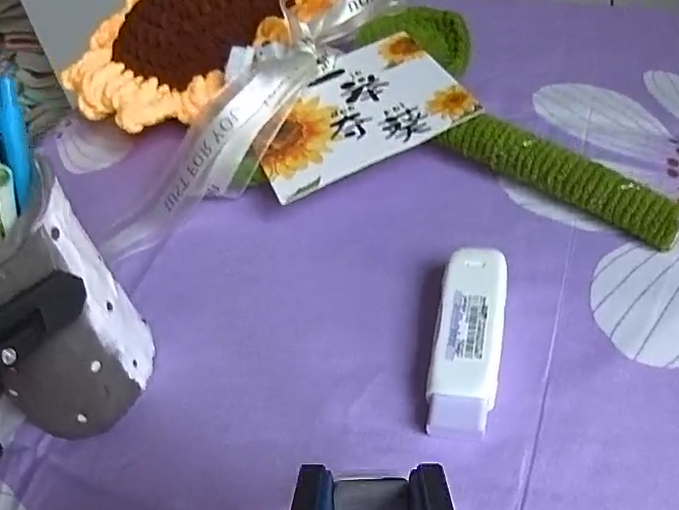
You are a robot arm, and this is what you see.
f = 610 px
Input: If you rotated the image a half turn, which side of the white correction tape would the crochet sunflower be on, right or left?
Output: Right
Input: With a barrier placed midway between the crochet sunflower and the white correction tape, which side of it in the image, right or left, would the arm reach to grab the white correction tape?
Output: Right
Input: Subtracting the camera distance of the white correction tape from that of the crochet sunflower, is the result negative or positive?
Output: Positive
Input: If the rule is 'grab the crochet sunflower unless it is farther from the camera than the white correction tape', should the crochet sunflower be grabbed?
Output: No
